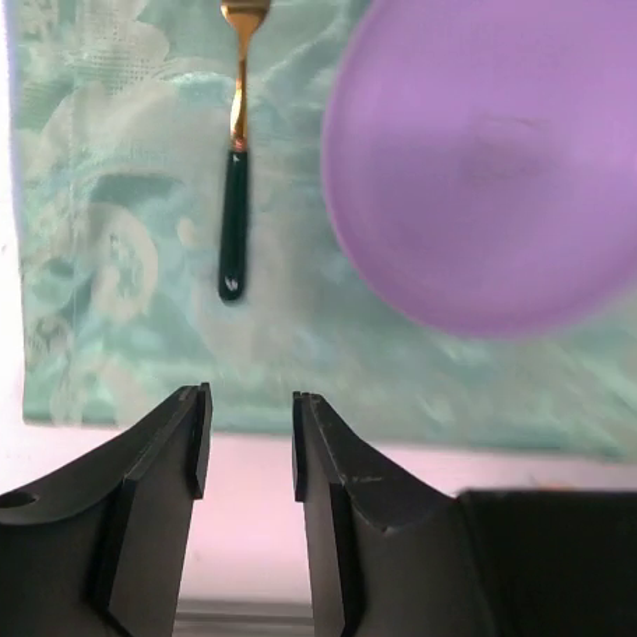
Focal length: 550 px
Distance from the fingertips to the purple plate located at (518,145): 224 mm.
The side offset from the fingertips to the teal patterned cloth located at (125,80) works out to 65 mm to the left.
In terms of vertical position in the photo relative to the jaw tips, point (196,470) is further down.
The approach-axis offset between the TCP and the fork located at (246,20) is 194 mm.
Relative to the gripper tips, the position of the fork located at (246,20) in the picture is higher.
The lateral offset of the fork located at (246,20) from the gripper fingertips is 6 mm to the left.
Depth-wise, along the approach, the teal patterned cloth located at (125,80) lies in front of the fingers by 182 mm.
